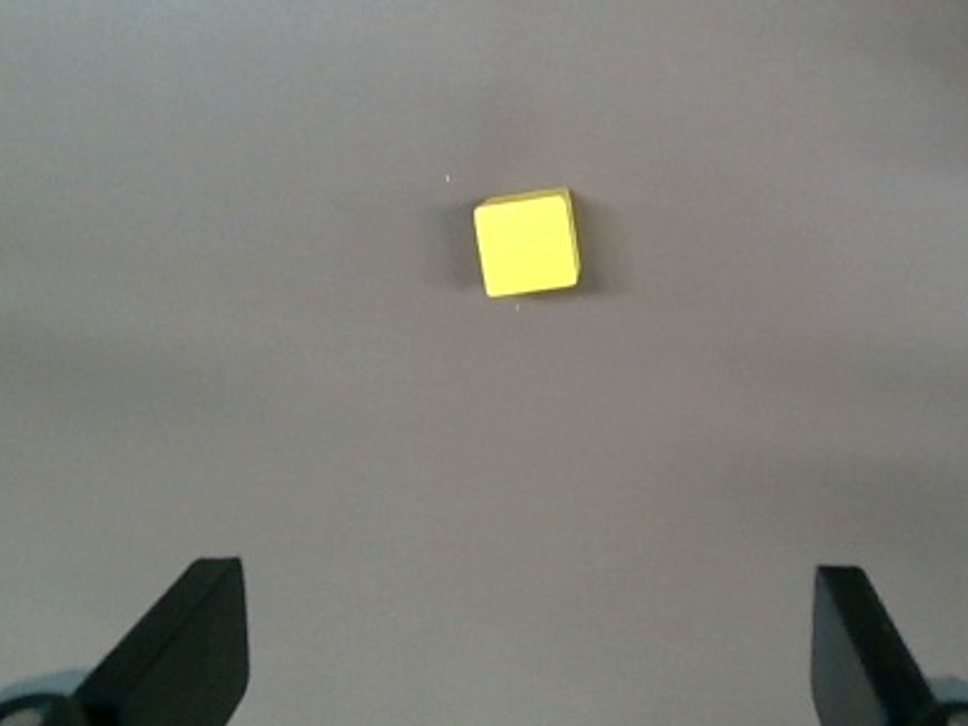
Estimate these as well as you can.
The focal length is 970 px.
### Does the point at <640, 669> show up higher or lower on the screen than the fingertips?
lower

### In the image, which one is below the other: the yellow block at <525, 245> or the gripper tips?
the gripper tips

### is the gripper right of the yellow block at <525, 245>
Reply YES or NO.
YES

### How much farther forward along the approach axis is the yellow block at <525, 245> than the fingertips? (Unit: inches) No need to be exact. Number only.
14

